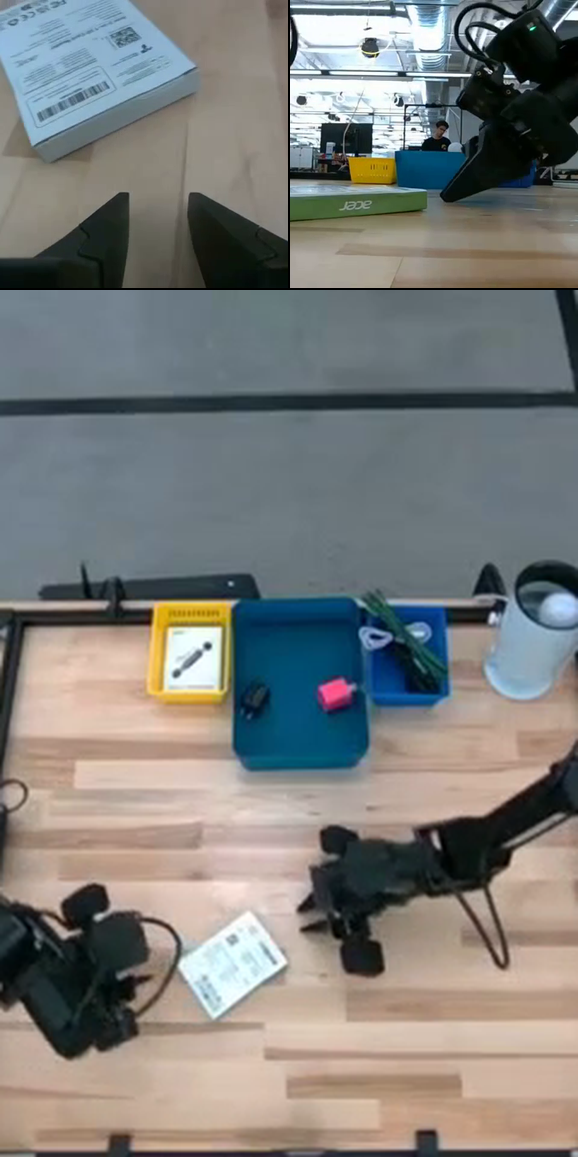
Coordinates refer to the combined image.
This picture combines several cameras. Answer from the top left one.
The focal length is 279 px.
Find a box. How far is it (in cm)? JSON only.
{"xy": [87, 72], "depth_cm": 13.2}
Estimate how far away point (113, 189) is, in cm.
11.6
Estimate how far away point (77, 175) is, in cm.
12.0
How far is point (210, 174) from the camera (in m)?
0.116
